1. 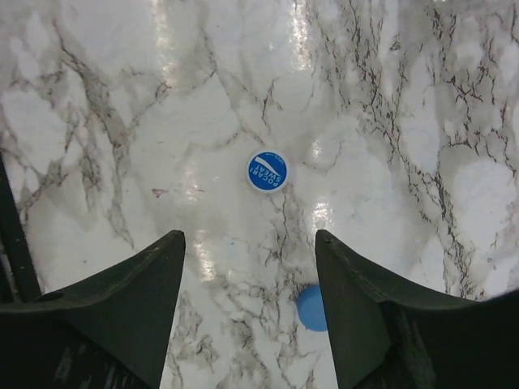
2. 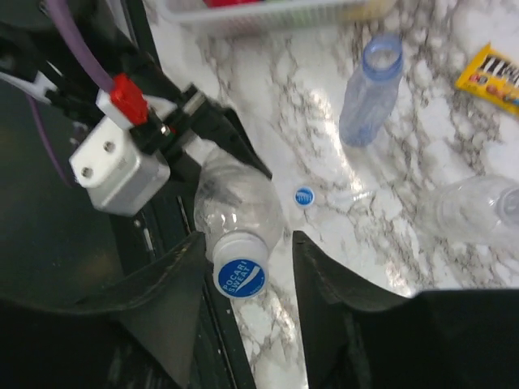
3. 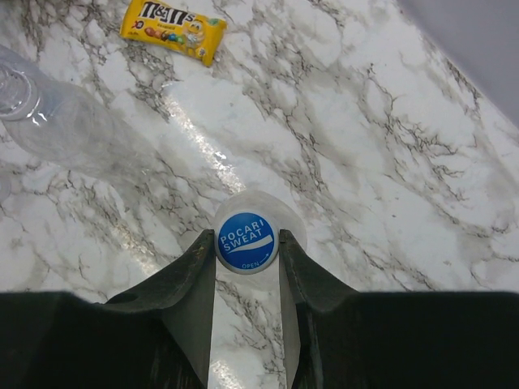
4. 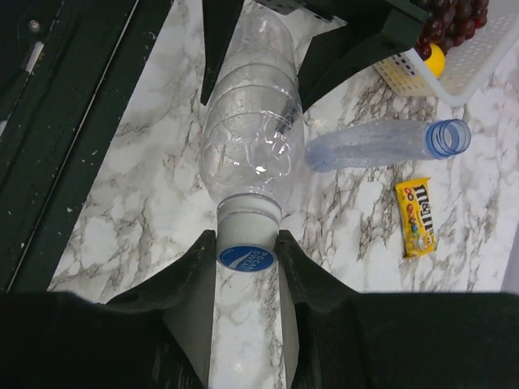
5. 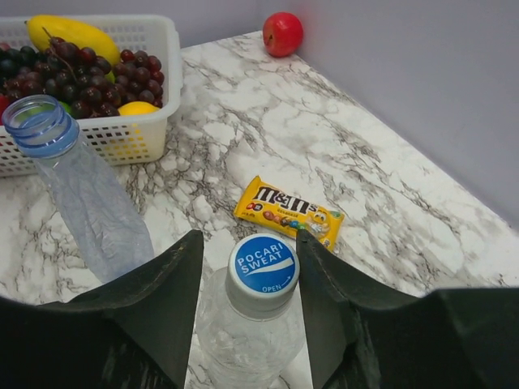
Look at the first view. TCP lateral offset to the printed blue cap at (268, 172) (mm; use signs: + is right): 11
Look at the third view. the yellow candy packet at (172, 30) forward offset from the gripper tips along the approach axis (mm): 328
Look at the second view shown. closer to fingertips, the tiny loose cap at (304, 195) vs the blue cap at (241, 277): blue cap
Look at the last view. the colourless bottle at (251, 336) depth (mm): 145
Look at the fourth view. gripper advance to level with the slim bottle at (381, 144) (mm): 163
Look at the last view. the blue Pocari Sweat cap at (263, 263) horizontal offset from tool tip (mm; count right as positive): 6
